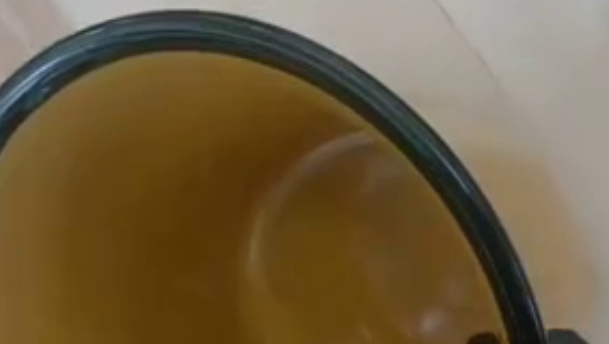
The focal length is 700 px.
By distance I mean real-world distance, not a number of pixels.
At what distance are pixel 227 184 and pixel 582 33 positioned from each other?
0.374ft

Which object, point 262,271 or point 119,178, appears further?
point 262,271

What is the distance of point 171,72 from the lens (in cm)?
11.7

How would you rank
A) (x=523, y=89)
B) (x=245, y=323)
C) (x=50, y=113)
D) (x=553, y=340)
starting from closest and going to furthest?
(x=553, y=340), (x=50, y=113), (x=245, y=323), (x=523, y=89)

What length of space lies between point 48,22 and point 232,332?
0.454 feet

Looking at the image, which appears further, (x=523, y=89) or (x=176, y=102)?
(x=523, y=89)

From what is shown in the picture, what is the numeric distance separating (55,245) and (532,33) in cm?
14.1

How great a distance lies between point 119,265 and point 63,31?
0.127m

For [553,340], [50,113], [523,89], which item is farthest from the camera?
[523,89]

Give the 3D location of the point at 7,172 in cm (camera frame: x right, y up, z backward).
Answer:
(-4.7, -0.1, -12.6)

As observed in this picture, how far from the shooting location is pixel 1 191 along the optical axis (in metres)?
0.127

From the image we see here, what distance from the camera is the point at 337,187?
173mm

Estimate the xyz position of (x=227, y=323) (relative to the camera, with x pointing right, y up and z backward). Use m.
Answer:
(-0.017, -0.035, -0.165)

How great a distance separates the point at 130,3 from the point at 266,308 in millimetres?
120

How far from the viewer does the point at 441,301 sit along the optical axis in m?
0.169

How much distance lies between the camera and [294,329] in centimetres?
17.2

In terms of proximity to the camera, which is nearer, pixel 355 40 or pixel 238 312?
pixel 238 312

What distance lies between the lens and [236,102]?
133 millimetres

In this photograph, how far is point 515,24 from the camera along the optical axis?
0.206 m

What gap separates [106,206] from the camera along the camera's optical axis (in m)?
0.142

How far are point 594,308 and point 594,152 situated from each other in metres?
0.048

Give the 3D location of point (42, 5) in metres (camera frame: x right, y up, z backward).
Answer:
(-0.083, 0.053, -0.253)

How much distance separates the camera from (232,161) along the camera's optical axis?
155 mm
